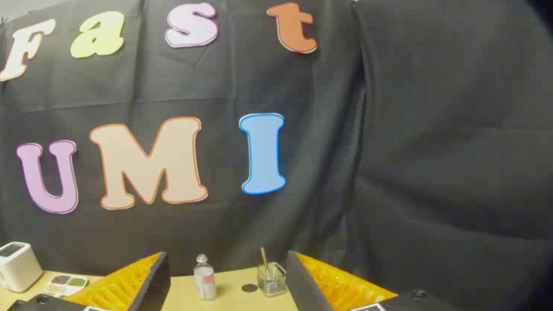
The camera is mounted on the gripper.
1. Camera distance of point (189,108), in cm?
74.3 cm
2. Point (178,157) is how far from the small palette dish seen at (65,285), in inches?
28.6 in
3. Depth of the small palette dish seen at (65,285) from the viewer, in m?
0.474 m
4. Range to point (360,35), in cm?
98.6 cm
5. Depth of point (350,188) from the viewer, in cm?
97.5 cm
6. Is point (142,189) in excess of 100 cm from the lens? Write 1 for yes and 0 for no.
0
